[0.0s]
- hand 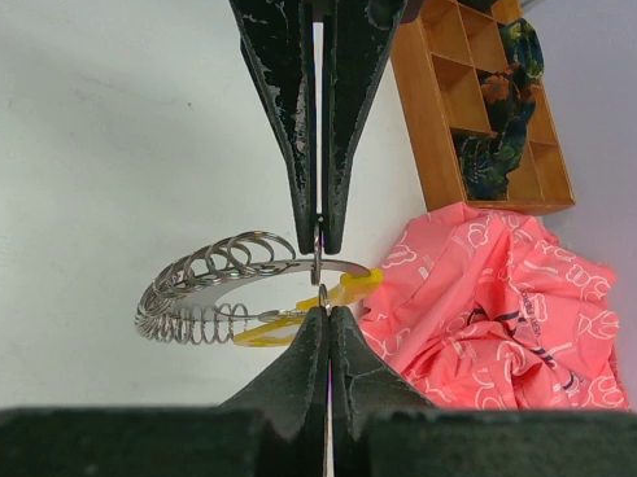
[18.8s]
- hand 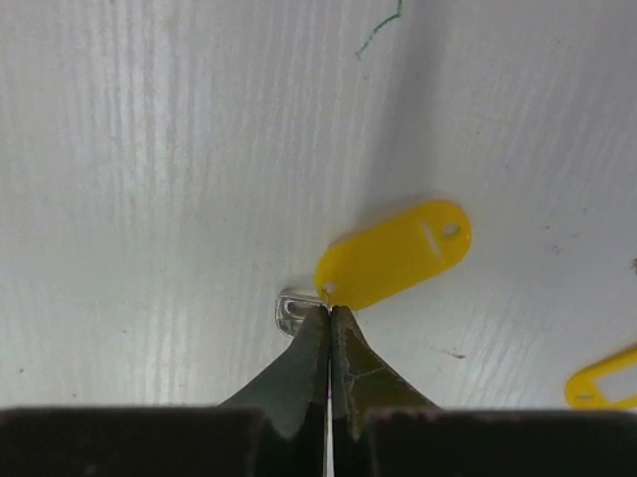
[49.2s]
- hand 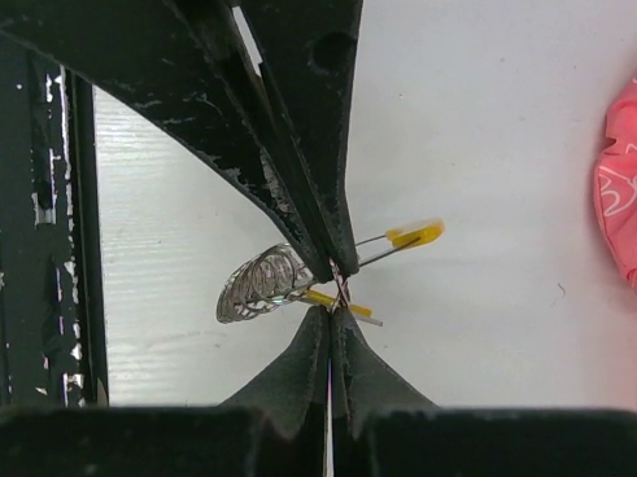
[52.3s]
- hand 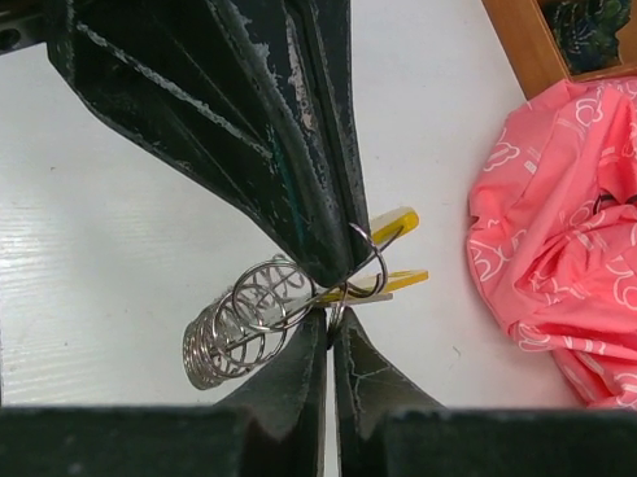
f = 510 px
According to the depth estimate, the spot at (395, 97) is 43.4cm from the camera.
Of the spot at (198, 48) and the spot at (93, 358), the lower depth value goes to the spot at (198, 48).
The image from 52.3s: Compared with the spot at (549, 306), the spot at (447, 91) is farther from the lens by 9.3cm.
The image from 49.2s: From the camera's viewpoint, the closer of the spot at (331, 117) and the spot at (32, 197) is the spot at (331, 117).
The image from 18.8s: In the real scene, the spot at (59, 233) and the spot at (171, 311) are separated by 4.1cm, point to point.
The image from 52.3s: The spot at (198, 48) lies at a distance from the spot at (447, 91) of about 38.9cm.
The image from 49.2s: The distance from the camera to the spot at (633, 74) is 36.8cm.
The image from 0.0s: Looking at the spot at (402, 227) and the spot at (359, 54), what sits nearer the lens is the spot at (359, 54).
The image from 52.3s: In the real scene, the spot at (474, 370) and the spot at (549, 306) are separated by 7.7cm, point to point.
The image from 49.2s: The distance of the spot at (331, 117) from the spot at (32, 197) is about 26.0cm.
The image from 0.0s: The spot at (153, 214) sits 35.9cm from the camera.
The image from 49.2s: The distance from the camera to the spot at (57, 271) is 29.7cm.
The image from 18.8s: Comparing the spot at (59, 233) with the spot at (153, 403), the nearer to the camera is the spot at (59, 233).
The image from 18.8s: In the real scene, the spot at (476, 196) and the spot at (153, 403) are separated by 13.9cm, point to point.
